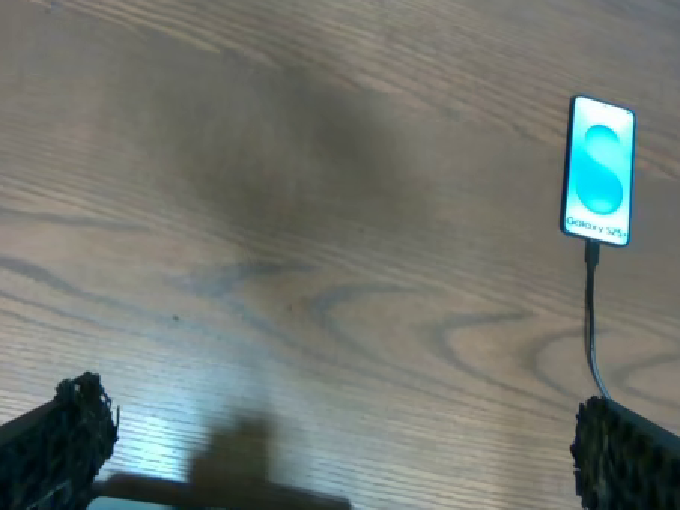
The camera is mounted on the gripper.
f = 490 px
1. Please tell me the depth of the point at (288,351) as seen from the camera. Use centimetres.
41.7 centimetres
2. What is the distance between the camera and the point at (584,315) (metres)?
0.474 metres
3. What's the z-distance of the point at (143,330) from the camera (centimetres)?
40.0 centimetres
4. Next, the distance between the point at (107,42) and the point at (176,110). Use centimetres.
8.9 centimetres
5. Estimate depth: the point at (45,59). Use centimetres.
42.5 centimetres
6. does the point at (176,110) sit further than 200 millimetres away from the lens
yes
